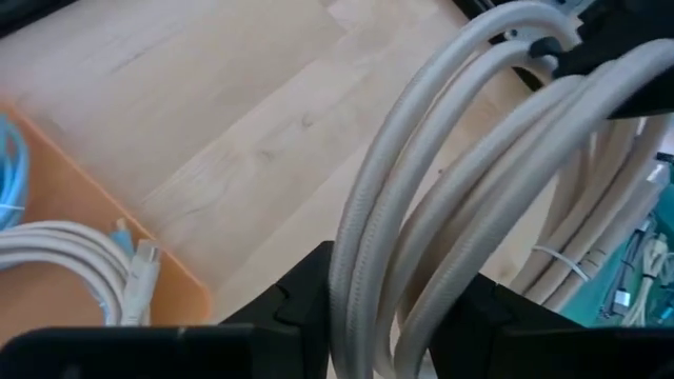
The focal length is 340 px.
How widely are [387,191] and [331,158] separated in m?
0.244

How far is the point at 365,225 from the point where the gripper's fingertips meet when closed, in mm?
36

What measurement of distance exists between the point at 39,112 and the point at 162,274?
0.152 metres

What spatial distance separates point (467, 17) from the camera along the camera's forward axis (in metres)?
0.395

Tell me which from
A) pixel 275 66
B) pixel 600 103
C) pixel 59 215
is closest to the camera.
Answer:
pixel 600 103

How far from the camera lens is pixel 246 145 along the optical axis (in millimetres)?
295

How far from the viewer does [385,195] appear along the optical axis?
0.244 ft

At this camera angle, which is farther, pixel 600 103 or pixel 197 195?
pixel 197 195

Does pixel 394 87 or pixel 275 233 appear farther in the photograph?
pixel 394 87

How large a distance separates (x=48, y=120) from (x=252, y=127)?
149 mm

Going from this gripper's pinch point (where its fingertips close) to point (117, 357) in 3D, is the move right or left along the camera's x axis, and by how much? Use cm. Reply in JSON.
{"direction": "left", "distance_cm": 3.4}

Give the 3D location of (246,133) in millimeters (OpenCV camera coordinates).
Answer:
(-81, -52, 297)

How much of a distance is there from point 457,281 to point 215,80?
288 millimetres

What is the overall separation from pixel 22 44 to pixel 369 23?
296mm

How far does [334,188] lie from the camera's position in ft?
1.021

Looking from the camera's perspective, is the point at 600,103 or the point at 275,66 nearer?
the point at 600,103

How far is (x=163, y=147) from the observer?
275mm

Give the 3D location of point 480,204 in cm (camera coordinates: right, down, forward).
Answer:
(3.0, 0.3, 7.2)

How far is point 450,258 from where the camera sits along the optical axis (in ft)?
0.229

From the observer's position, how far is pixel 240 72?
0.305m

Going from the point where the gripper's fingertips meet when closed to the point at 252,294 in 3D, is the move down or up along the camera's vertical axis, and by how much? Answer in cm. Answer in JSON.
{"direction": "down", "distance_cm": 6.3}

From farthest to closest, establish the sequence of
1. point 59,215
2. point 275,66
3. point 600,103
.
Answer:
point 275,66 → point 59,215 → point 600,103

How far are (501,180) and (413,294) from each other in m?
0.032

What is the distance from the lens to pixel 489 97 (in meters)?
0.382

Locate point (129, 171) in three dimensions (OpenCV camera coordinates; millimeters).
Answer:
(-164, -17, 263)

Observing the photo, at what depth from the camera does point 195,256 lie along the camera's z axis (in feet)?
0.875

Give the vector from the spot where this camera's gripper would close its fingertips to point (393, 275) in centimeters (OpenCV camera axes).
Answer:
(0.2, -0.1, -3.4)
